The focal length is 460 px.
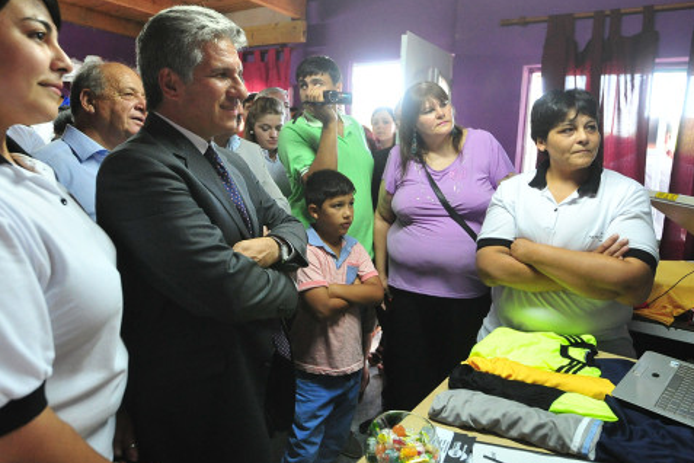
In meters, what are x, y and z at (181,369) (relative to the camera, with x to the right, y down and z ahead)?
(-0.36, 0.30, 0.99)

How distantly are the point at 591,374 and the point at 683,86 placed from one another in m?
3.49

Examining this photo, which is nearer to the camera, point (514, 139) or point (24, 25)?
point (24, 25)

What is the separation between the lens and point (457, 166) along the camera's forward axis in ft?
6.77

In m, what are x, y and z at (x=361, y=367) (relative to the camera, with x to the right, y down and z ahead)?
(0.06, 0.57, 1.98)

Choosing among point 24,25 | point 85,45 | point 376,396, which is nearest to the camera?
point 24,25

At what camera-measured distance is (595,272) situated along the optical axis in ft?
4.59

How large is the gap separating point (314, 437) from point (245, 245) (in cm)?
110

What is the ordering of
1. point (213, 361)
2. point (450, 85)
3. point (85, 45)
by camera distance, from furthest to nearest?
point (85, 45)
point (450, 85)
point (213, 361)

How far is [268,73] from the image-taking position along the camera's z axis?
575 cm

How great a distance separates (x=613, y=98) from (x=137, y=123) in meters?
3.70

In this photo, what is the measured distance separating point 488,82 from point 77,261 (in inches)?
171

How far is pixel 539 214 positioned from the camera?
5.31 ft

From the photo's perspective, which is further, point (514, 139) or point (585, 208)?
point (514, 139)

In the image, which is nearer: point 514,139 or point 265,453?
point 265,453

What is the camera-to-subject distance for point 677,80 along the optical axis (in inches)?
148

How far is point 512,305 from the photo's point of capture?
1609 millimetres

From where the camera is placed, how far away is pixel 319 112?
221 centimetres

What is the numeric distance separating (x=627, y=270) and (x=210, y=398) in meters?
1.21

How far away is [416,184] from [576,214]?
0.68 metres

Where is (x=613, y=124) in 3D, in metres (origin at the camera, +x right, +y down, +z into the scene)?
(2.15, -0.87, 3.83)

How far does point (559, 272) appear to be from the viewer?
1.44 m

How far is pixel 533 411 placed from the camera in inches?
42.4
